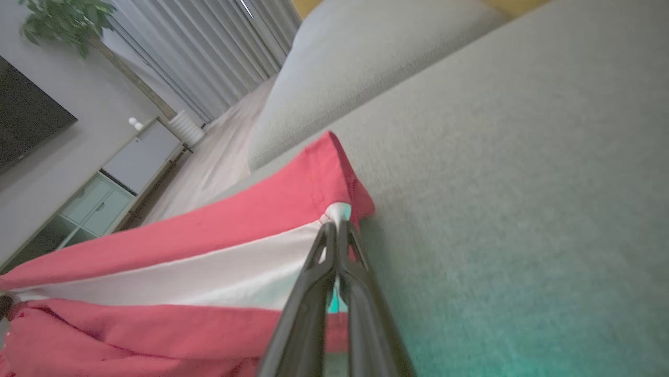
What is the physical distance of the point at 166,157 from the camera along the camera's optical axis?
249.2 cm

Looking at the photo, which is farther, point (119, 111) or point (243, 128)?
point (119, 111)

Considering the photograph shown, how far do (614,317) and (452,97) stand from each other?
178mm

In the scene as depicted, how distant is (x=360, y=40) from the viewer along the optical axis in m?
0.536

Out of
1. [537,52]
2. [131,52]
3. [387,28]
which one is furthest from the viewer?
[131,52]

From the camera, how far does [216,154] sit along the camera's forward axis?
2215 millimetres

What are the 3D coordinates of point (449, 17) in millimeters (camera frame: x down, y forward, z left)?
(-324, 423, -193)

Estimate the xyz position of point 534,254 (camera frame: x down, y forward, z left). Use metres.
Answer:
(0.018, 0.102, -0.081)

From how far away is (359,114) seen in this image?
285 millimetres

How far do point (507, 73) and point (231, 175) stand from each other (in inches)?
64.97

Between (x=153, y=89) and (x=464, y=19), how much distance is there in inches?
148.61

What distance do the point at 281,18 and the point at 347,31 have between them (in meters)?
2.913

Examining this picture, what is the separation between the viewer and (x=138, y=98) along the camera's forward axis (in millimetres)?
2878

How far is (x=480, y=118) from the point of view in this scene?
0.170 m

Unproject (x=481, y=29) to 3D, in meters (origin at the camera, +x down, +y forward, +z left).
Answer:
(-0.281, 0.391, -0.228)

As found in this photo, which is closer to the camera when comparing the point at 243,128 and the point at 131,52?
the point at 243,128

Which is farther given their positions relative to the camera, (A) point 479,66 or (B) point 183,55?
(B) point 183,55

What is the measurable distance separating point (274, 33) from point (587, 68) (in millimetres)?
3582

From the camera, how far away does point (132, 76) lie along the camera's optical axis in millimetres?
2646

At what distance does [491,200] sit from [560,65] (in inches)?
4.83

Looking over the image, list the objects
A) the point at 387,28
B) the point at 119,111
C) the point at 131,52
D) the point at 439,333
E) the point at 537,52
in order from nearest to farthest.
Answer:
the point at 439,333
the point at 537,52
the point at 387,28
the point at 119,111
the point at 131,52

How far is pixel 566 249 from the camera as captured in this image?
9.8 cm

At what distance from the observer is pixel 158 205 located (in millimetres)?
2178
